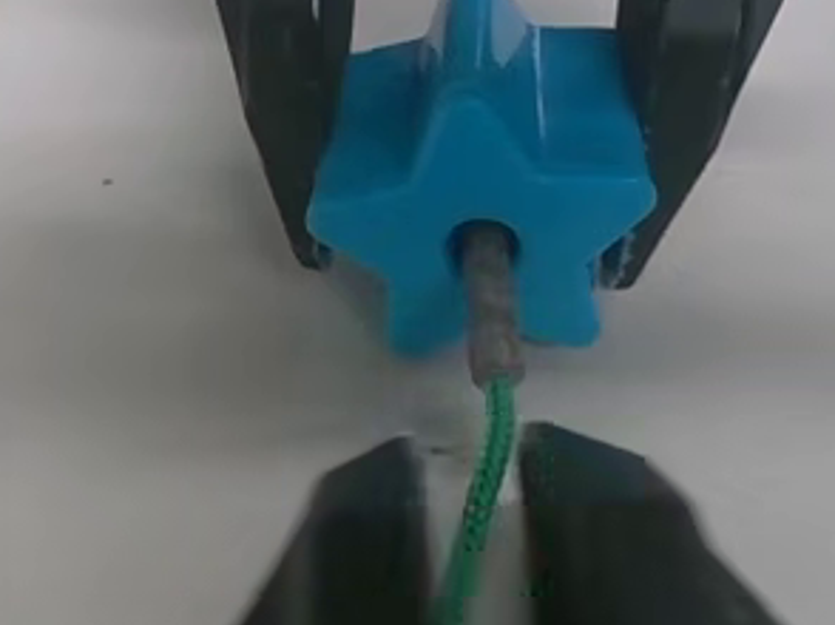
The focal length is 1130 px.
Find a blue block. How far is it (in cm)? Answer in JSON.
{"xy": [489, 120], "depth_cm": 10.1}
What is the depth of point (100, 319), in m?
0.13
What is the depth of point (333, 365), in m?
0.12
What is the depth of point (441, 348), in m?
0.12
